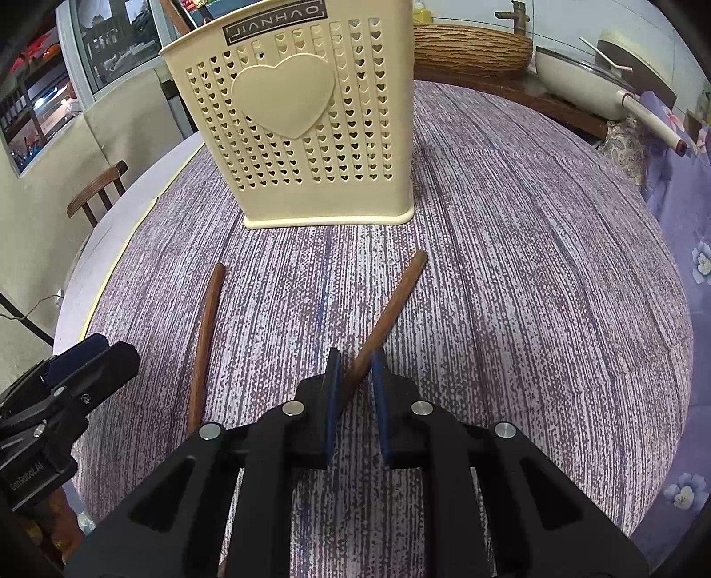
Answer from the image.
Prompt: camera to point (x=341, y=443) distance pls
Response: 10.8 centimetres

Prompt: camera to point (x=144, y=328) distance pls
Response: 15.8 centimetres

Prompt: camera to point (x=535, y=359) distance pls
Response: 11.6 centimetres

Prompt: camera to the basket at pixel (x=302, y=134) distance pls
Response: 13.5 centimetres

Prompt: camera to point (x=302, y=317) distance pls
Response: 14.9 centimetres

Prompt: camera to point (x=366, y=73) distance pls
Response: 10.1 centimetres

